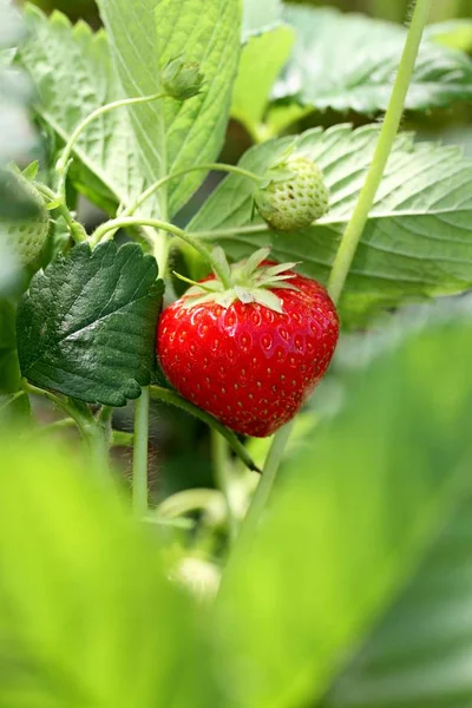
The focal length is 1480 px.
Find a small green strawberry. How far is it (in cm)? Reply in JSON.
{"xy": [293, 194], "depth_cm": 30.3}
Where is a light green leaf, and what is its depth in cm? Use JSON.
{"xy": [77, 96], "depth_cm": 34.4}
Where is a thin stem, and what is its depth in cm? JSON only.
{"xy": [164, 228], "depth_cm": 28.2}
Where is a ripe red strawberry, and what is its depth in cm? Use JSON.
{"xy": [249, 343], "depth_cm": 29.1}
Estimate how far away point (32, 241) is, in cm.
27.5
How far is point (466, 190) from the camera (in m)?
0.313
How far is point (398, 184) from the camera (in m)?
0.317
